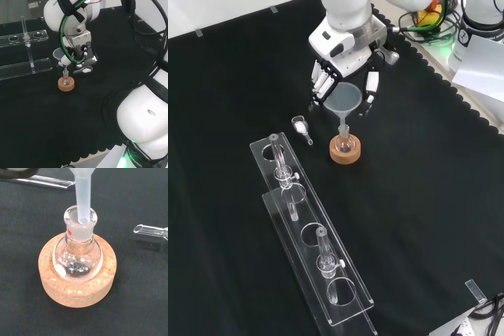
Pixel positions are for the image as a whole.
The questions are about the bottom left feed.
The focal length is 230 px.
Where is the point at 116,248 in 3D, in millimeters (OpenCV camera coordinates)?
(39, -4, 284)

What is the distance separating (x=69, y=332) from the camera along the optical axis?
22.2 centimetres

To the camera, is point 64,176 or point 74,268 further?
point 64,176

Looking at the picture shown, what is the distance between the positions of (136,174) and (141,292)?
0.695 ft

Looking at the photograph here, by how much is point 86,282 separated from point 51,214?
5.15 inches

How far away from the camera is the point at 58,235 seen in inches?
9.98

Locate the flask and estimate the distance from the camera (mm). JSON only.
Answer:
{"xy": [77, 254], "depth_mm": 210}

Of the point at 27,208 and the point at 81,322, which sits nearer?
the point at 81,322

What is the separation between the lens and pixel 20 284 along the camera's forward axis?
0.25 m

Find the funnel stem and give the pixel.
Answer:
(82, 196)

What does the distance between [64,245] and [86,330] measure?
84 mm

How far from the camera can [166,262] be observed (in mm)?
276

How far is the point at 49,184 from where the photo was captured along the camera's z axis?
0.35m

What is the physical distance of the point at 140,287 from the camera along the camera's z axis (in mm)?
254

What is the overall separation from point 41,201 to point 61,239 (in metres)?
0.10

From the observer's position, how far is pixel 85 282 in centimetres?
22.0

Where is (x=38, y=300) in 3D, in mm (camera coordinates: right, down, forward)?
(-46, 49, 240)

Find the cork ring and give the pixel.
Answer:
(78, 282)

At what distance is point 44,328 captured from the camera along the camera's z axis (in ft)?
0.73

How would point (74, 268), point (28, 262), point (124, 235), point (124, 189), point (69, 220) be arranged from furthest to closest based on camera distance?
1. point (124, 189)
2. point (124, 235)
3. point (28, 262)
4. point (74, 268)
5. point (69, 220)
